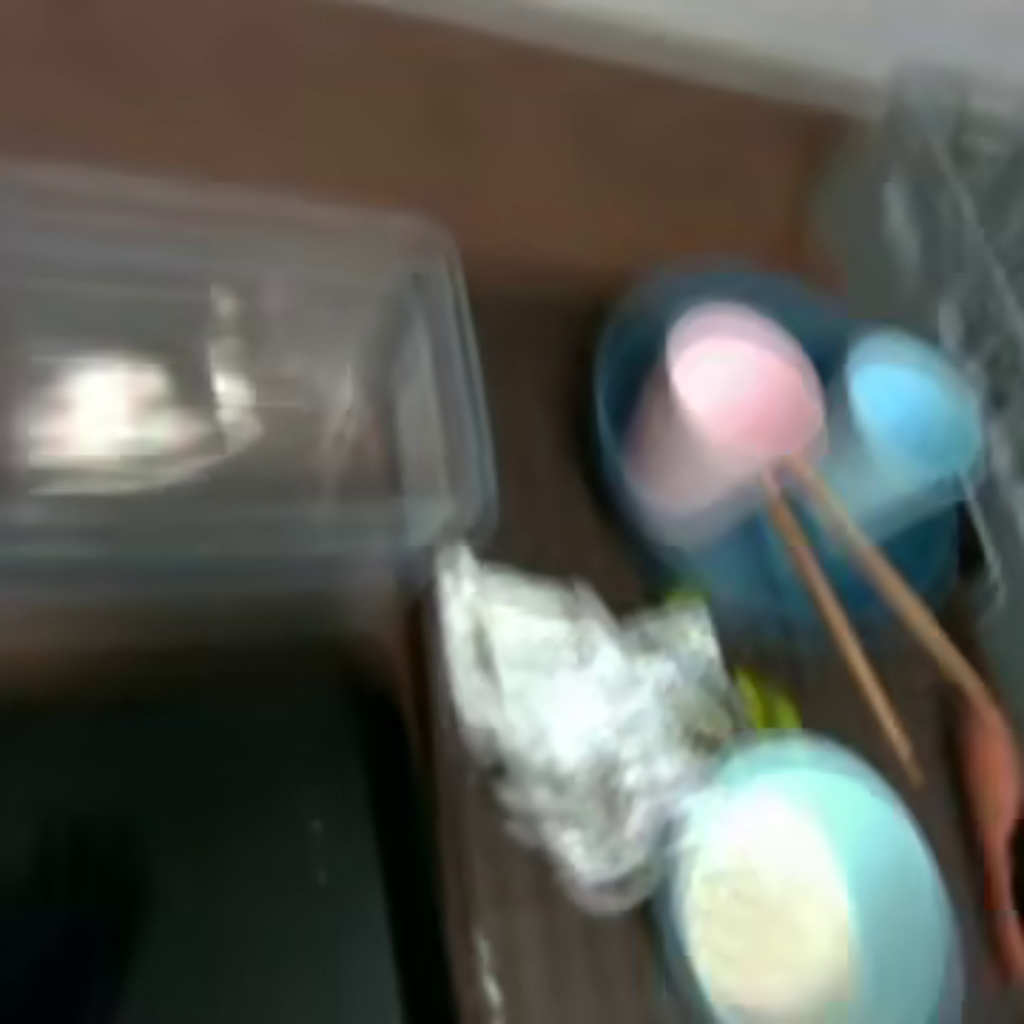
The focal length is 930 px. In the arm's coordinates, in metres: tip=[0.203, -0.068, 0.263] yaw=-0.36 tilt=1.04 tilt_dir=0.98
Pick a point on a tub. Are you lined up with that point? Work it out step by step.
Tub: pixel (38, 374)
Where the gripper would land if it went straight down: (283, 996)
Error right in the picture ≈ -0.135 m
Error up in the picture ≈ 0.223 m
Picture right, in the arm's axes = (cos(yaw), sin(yaw)) = (cos(-0.36), sin(-0.36)) = (0.936, -0.352)
Picture up, in the arm's axes = (-sin(yaw), cos(yaw)) = (0.352, 0.936)
Move = error right × picture right + error up × picture up = -0.135 × (0.936, -0.352) + 0.223 × (0.352, 0.936) = (-0.048, 0.256) m
Goal = tip + move = (0.203, -0.068) + (-0.048, 0.256) = (0.155, 0.188) m
Length of the move = √((-0.048)² + 0.256²) = 0.260 m
Lined up (within 0.02 m)? 0.260 ≥ 0.02, so no
